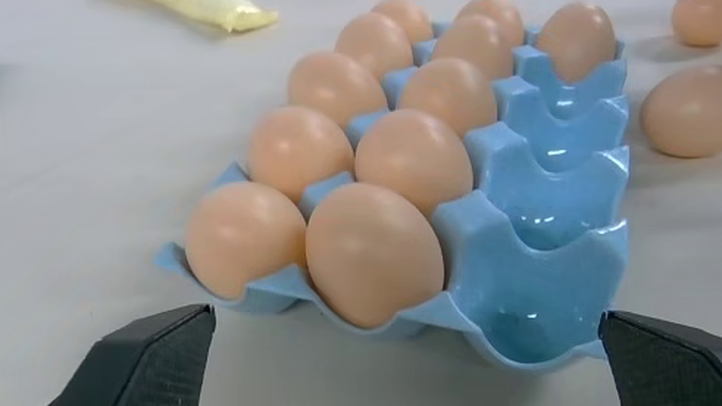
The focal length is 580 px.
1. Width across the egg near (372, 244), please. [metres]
0.038
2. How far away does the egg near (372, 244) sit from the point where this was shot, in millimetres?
167
